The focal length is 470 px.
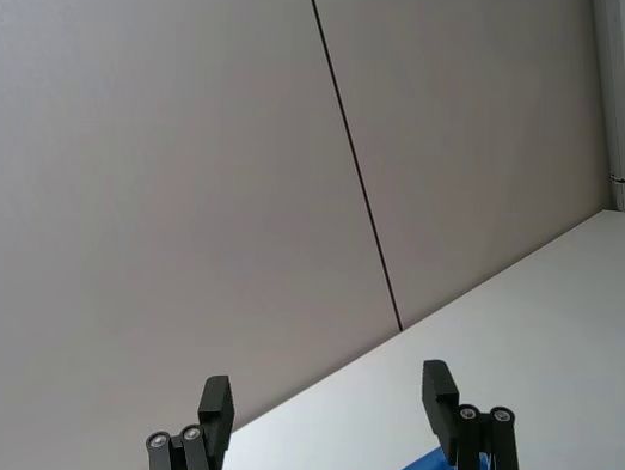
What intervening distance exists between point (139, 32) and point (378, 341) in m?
0.436

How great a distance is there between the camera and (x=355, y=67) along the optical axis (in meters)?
0.524

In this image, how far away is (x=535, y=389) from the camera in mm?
458

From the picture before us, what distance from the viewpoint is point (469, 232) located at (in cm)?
64.2

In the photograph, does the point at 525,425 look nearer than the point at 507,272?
Yes

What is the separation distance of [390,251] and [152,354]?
29.8 cm

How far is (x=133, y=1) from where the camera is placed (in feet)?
1.349

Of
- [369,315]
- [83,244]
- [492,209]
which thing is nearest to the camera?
[83,244]

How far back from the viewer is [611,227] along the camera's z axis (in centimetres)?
70.8

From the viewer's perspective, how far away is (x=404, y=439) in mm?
444

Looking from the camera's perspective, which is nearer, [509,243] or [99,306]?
[99,306]

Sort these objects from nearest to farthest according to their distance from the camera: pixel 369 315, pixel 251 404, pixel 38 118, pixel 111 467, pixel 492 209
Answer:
pixel 38 118 → pixel 111 467 → pixel 251 404 → pixel 369 315 → pixel 492 209

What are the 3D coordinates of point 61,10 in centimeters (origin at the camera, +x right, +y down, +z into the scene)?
(-21.0, -18.8, 38.6)

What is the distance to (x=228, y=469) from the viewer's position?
461 mm

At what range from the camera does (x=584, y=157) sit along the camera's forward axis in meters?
0.727

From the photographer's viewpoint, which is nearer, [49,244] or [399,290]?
[49,244]

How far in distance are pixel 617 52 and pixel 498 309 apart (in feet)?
1.322

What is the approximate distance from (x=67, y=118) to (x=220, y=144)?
0.137m

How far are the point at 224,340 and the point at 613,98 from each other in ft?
2.105

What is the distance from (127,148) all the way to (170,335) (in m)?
0.186

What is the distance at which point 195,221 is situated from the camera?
46.7 cm

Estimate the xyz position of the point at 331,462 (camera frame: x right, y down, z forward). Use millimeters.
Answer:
(18, 211, 441)

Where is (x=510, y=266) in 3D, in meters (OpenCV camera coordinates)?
(0.288, 0.045, 0.685)
